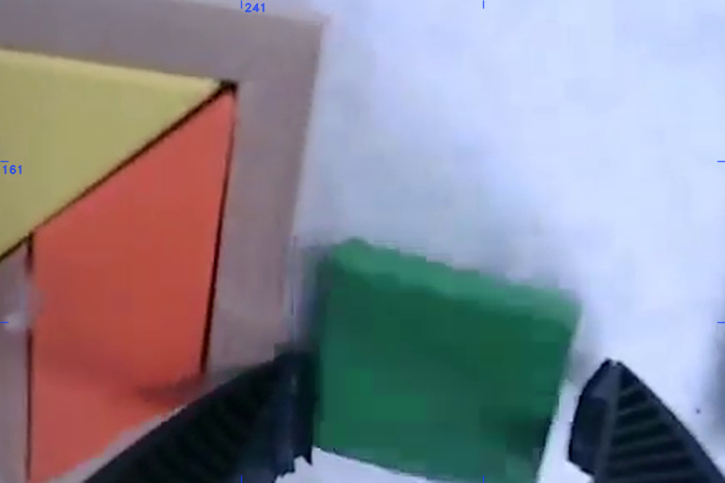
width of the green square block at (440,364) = 0.044 metres.
